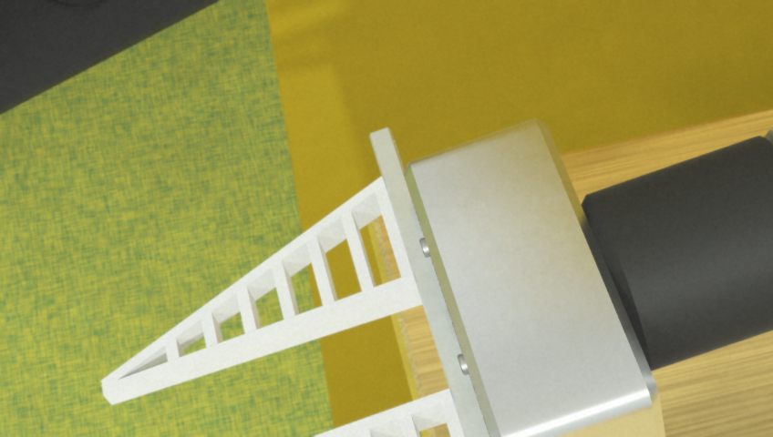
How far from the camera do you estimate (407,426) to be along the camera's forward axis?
1.065ft

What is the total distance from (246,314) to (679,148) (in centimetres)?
19.2

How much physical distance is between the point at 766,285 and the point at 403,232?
0.300 feet

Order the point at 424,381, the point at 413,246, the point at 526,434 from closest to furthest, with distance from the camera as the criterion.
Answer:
the point at 526,434 < the point at 413,246 < the point at 424,381

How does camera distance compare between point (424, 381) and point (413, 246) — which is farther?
point (424, 381)

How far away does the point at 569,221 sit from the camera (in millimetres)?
325

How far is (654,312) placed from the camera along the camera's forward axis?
12.46 inches

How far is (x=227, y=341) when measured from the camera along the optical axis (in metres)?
0.350

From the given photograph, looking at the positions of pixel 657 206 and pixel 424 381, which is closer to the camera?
pixel 657 206

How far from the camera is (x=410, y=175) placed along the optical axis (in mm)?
344

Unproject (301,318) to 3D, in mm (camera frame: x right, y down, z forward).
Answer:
(-21, 25, 348)

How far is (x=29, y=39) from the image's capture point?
5.146 feet

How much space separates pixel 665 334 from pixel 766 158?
0.047 m

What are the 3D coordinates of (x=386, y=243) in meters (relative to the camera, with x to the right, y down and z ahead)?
(0.000, 0.008, 0.464)

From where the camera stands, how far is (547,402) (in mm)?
301

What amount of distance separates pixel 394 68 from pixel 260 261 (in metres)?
0.714

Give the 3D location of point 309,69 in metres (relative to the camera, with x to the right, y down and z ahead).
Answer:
(-0.042, -0.081, 0.749)

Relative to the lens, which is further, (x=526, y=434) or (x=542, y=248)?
(x=542, y=248)

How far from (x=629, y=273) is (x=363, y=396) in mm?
952

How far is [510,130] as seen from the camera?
1.128ft

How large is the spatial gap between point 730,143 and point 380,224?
125 millimetres

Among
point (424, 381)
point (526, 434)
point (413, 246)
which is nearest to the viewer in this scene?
point (526, 434)

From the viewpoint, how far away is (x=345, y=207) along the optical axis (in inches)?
14.31
